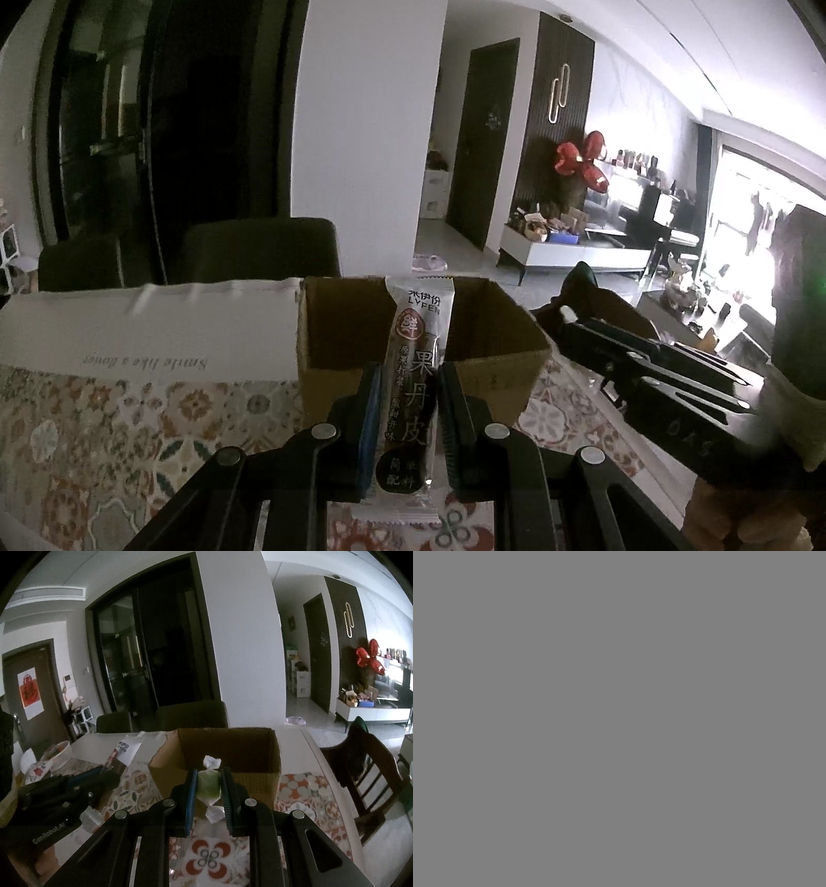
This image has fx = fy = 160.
Prompt: In terms of distance from the camera, does the cardboard box at x=227, y=758 exceed the spot at x=179, y=713? Answer in JSON.
Response: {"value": false}

Prompt: Who is nearer to the camera, the spot at x=241, y=761 or the spot at x=175, y=838? Answer in JSON.
Response: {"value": "spot at x=175, y=838"}

Prompt: Checking: how far is the cardboard box at x=227, y=758 from the spot at x=179, y=713 in centimeters? No need to be exact. Answer in JSON.
Response: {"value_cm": 45}

Prompt: Tell which is farther away: the spot at x=203, y=790 or the spot at x=126, y=772. Answer in JSON.
Response: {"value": "spot at x=126, y=772"}

Prompt: Could you check which is nearer to the camera, the spot at x=140, y=793 or the spot at x=207, y=691? Answer in JSON.
Response: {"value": "spot at x=140, y=793"}

